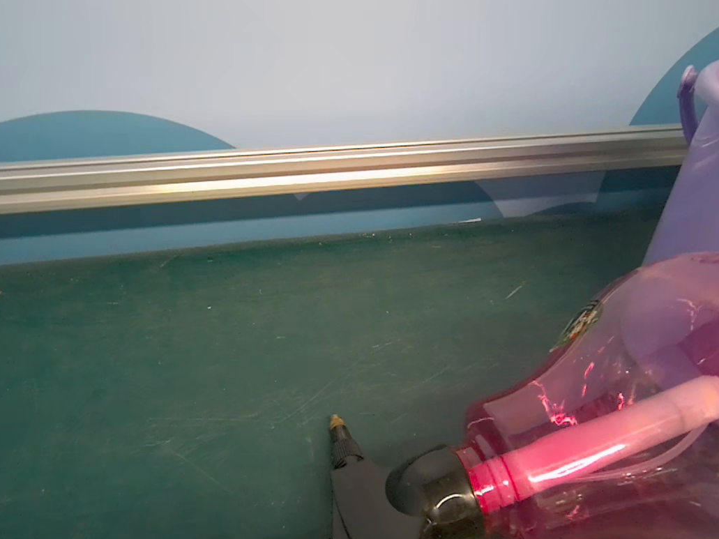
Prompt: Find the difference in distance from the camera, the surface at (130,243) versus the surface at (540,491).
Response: 23.1 centimeters

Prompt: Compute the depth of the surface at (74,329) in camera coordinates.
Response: 33.8 centimeters

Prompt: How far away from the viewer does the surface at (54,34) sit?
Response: 34.8 centimeters

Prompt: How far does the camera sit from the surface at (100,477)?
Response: 25.0 centimeters

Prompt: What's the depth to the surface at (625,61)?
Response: 46.9 centimeters

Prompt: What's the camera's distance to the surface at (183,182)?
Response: 38.1 centimeters

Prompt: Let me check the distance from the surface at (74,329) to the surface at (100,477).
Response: 13.1 centimeters

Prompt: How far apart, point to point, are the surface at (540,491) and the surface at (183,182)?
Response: 32.7 centimeters

